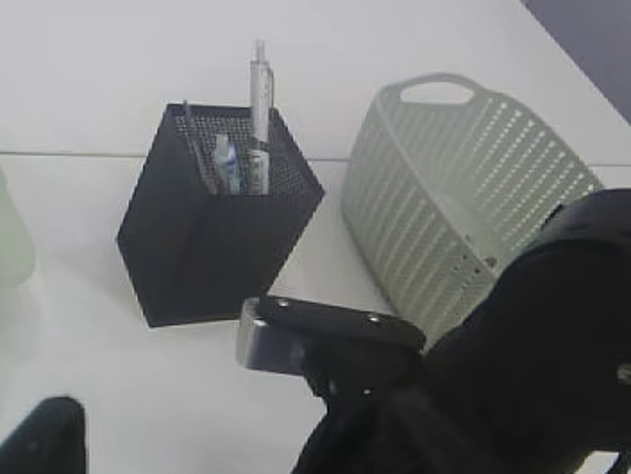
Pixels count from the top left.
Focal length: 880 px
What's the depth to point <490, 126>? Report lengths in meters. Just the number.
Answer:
0.681
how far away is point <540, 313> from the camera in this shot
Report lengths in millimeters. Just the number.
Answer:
286
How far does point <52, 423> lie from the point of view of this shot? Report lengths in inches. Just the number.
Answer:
4.1
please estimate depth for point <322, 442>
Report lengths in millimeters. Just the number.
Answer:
307
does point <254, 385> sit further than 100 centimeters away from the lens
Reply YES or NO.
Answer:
NO
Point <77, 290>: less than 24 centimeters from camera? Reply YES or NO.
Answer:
NO
